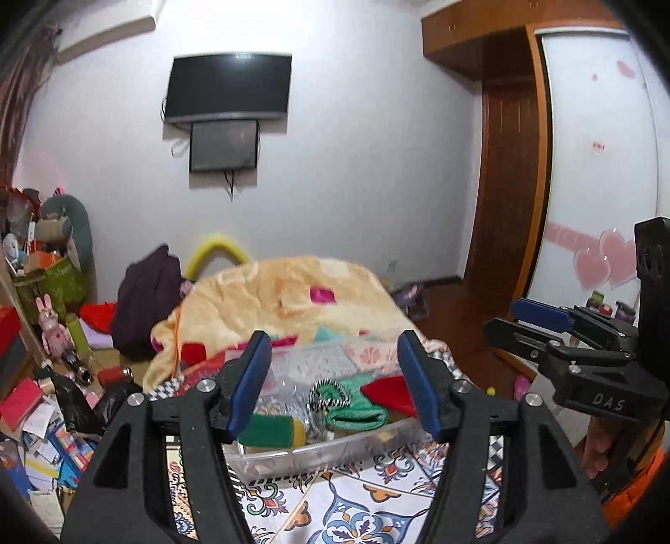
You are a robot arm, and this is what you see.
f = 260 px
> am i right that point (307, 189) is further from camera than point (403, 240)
no
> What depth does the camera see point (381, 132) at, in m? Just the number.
1.60
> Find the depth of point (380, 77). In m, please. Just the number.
1.43
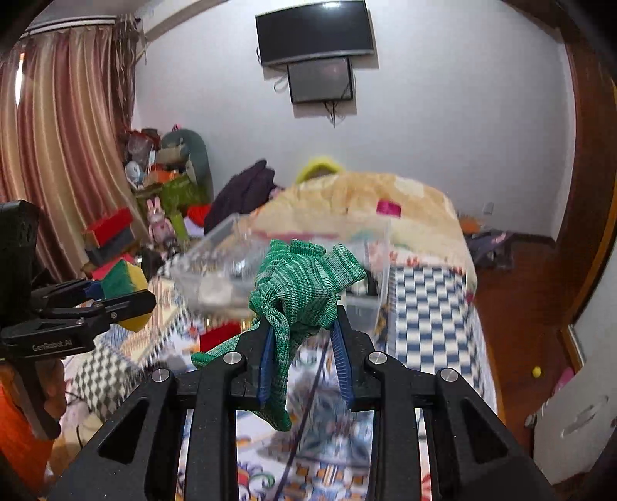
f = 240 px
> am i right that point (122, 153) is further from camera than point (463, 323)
yes
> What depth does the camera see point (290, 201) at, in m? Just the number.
0.88
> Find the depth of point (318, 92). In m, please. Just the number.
1.21
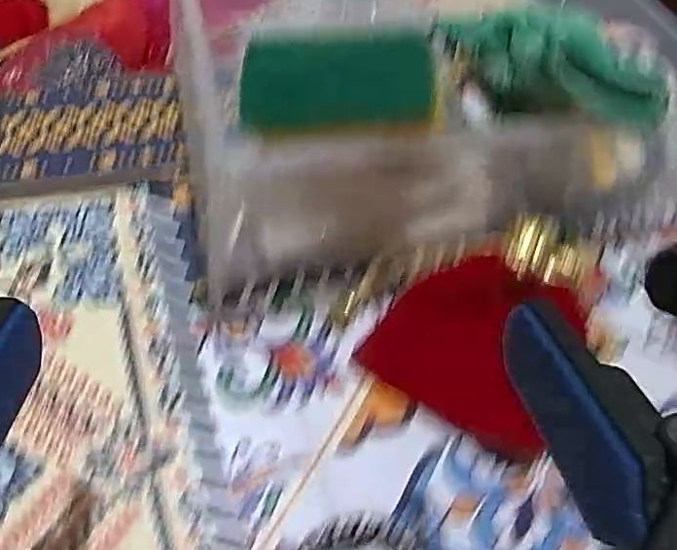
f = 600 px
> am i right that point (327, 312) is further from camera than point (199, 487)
yes
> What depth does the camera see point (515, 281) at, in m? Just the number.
0.22
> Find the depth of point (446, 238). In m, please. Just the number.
0.24
